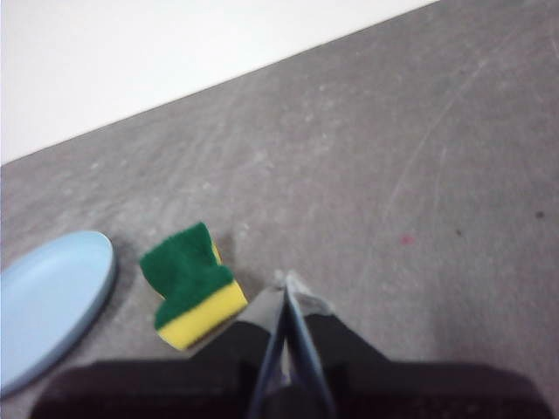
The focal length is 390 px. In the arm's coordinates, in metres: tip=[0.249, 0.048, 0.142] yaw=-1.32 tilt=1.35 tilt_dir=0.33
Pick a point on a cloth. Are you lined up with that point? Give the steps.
Cloth: pixel (189, 285)
Where the gripper would land if lowered straight down: below the image
Gap right in the image ≈ -0.111 m
Gap up in the image ≈ 0.121 m
Image right, in the arm's axes = (cos(yaw), sin(yaw)) = (cos(-1.32), sin(-1.32)) = (0.248, -0.969)
Image up, in the arm's axes = (-sin(yaw), cos(yaw)) = (0.969, 0.248)
Move = gap right * image right + gap up * image up = -0.111 * (0.248, -0.969) + 0.121 * (0.969, 0.248) = (0.090, 0.138) m
Target = tip + move = (0.249, 0.048) + (0.090, 0.138) = (0.339, 0.186) m
Length of the move = sqrt(0.090^2 + 0.138^2) = 0.165 m
Lined up (within 0.02 m)? 0.165 >= 0.02, so no
